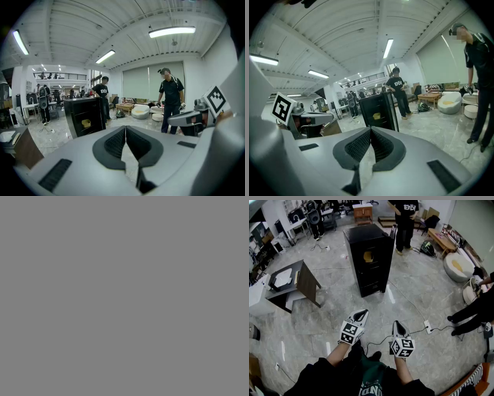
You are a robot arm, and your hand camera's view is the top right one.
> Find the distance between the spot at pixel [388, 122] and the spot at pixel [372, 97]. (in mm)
about 470mm
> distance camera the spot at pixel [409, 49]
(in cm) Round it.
about 241cm
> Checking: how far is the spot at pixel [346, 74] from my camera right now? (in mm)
about 3728mm
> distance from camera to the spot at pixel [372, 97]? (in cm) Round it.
about 82cm
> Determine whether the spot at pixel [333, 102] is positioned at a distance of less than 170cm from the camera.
no
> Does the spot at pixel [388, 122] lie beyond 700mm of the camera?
yes
